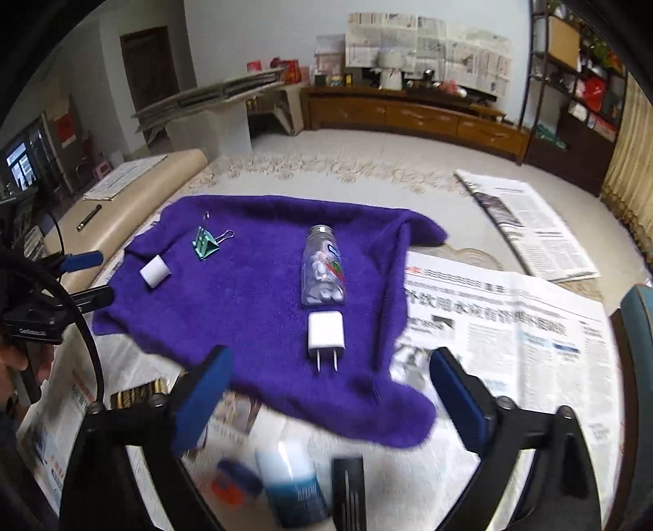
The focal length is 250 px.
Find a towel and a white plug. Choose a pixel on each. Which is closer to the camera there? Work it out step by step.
Towel: pixel (236, 299), depth: about 23.9 cm
White plug: pixel (325, 325), depth: about 18.8 cm
Compare the depths: 18.8 < 23.9
Closer to the camera: white plug
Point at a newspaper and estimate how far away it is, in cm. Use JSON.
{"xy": [127, 172], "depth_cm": 46.9}
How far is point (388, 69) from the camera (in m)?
1.331
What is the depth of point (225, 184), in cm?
42.4
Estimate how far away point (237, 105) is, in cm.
120.6
